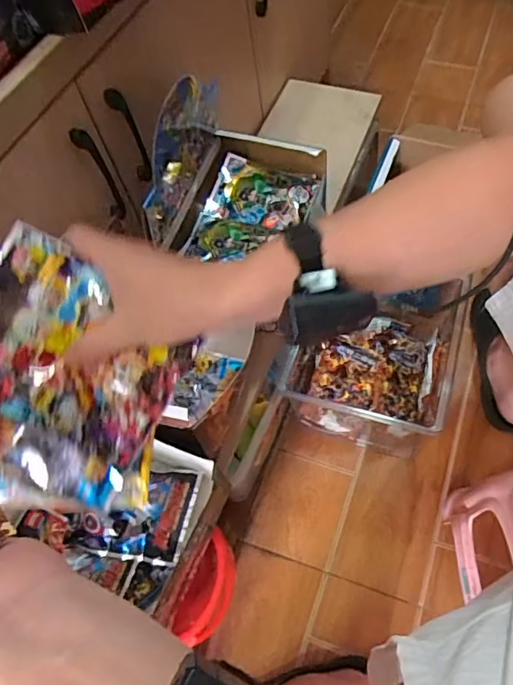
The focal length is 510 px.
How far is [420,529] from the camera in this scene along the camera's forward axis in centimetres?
79.4

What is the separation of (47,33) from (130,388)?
0.356m

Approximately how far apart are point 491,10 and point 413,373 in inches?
52.07

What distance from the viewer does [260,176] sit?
796 mm

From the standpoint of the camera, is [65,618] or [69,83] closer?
[65,618]

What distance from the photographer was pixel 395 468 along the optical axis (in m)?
0.849

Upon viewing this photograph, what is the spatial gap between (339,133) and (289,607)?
2.752 ft

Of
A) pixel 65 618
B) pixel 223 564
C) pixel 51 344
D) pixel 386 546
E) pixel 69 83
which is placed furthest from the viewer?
pixel 386 546

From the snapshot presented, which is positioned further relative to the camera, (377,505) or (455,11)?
(455,11)

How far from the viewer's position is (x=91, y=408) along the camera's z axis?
16.40 inches

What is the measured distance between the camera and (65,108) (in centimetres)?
56.4

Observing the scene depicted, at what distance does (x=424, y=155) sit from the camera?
1.063 m

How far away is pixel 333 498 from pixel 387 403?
0.603 feet

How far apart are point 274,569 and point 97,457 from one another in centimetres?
49.7

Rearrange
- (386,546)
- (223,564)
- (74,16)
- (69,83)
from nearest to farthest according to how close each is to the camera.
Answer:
(74,16) → (69,83) → (223,564) → (386,546)

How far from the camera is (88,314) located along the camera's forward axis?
40.8 cm

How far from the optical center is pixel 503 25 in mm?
1442

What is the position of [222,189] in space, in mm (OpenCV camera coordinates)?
(-47, -232, 787)

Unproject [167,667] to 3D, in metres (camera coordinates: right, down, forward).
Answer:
(-0.038, 0.143, 0.230)

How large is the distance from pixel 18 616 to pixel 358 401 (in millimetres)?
695

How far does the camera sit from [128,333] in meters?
0.389

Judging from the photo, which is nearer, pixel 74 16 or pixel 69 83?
pixel 74 16

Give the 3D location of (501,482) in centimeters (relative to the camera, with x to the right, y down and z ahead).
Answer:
(31.6, 18.0, 62.0)
